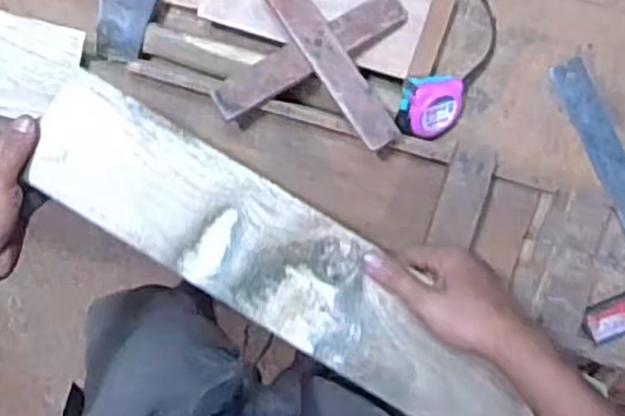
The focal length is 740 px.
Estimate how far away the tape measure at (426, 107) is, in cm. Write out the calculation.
Edge pixels: (399, 107), (463, 107)
Actual span ≈ 6.9 cm
Span in pixels = 463 − 399 = 64 px
Depth = focal length × actual span / span in pixels = 740 × 6.9 / 64 = 79.8 cm
